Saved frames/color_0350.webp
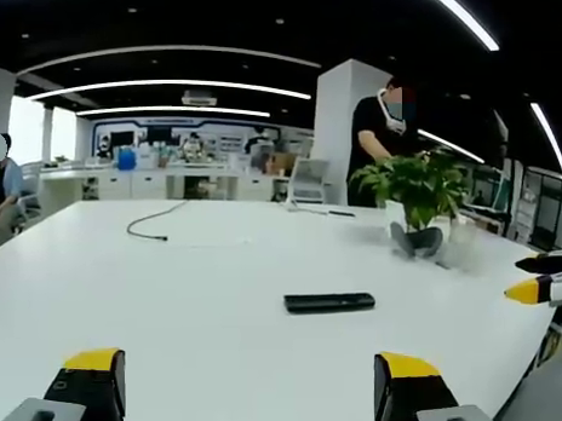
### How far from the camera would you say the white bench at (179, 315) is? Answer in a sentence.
Along the camera's viewing axis, the white bench at (179, 315) is 0.31 metres out.

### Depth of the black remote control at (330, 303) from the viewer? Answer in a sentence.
The z-distance from the camera to the black remote control at (330, 303) is 0.37 metres.

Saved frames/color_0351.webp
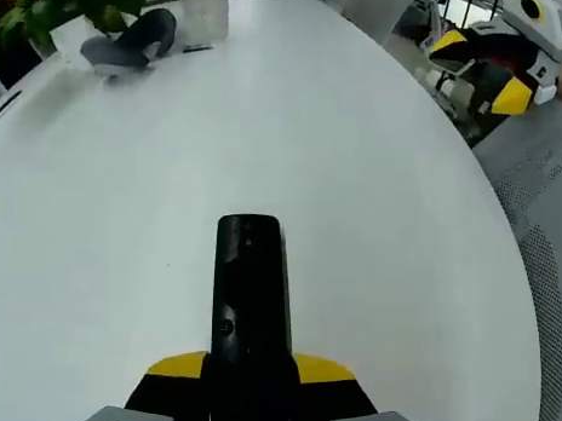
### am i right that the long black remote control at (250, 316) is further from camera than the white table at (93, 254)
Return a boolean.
False

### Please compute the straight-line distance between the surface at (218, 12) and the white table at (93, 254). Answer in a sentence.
The distance separating the surface at (218, 12) and the white table at (93, 254) is roughly 0.42 metres.

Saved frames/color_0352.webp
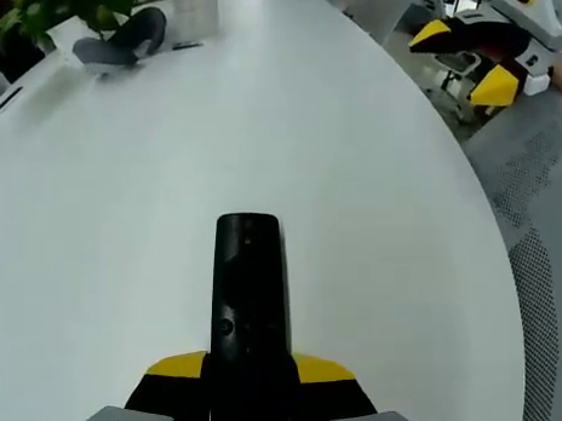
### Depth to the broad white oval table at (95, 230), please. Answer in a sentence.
Along the camera's viewing axis, the broad white oval table at (95, 230) is 0.15 metres out.

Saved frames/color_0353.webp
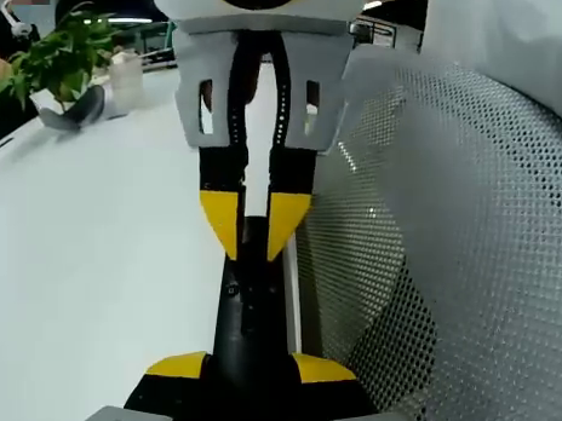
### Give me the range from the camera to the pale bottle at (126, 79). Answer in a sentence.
The pale bottle at (126, 79) has a depth from the camera of 0.44 metres.

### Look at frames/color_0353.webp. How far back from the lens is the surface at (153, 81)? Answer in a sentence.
The estimated depth of the surface at (153, 81) from the camera is 0.89 metres.

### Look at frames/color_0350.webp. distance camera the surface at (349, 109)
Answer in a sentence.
The camera sees the surface at (349, 109) at a depth of 2.86 metres.

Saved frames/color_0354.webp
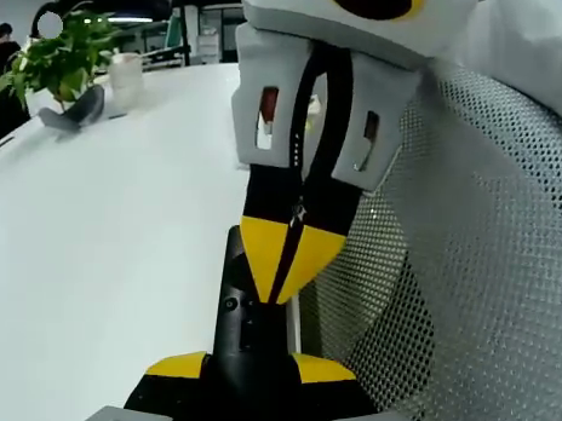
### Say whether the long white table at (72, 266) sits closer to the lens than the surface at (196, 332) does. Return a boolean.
False

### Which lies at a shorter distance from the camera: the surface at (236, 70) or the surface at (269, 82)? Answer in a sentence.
From the camera's viewpoint, the closer of the surface at (236, 70) and the surface at (269, 82) is the surface at (269, 82).

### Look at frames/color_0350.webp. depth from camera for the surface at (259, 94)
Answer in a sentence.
The distance between the camera and the surface at (259, 94) comes out to 4.82 metres.

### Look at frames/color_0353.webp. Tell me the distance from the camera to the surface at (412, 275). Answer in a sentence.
The distance between the lens and the surface at (412, 275) is 0.15 metres.

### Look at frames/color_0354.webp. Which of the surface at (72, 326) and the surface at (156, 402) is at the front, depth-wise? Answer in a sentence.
Of the surface at (72, 326) and the surface at (156, 402), the shallower in depth is the surface at (156, 402).

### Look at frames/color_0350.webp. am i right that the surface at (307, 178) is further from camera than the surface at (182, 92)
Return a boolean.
False

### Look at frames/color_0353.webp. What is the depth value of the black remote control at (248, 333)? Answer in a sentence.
As far as I can tell, the black remote control at (248, 333) is 0.12 metres from the camera.

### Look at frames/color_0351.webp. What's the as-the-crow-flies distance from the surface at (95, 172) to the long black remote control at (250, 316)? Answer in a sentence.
From the surface at (95, 172) to the long black remote control at (250, 316) it is 0.19 metres.

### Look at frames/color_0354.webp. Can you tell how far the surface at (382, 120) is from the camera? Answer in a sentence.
The surface at (382, 120) appears at a camera distance of 0.10 metres.

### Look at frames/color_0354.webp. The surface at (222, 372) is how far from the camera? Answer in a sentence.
In camera coordinates, the surface at (222, 372) has a depth of 0.10 metres.

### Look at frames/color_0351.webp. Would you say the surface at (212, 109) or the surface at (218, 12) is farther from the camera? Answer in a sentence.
Given the surface at (212, 109) and the surface at (218, 12), the farther one from the lens is the surface at (218, 12).

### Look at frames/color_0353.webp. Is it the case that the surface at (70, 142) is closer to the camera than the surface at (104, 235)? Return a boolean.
False

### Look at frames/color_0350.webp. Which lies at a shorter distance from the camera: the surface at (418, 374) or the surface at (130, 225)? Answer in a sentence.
Out of the surface at (418, 374) and the surface at (130, 225), closest to the camera is the surface at (418, 374).

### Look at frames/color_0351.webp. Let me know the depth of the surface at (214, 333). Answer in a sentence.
The image puts the surface at (214, 333) at a depth of 0.10 metres.

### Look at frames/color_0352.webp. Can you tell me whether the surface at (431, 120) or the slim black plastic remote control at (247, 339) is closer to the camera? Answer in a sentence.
Comparing how far the surface at (431, 120) and the slim black plastic remote control at (247, 339) are from the camera, the nearer is the slim black plastic remote control at (247, 339).

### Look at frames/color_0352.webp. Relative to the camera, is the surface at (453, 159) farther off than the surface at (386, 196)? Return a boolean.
True

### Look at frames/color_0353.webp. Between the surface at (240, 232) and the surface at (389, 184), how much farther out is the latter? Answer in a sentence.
Along the viewing axis, the surface at (389, 184) lies beyond the surface at (240, 232) by 0.05 metres.

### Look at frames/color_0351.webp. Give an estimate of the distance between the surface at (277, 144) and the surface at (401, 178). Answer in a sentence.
From the surface at (277, 144) to the surface at (401, 178) it is 0.11 metres.

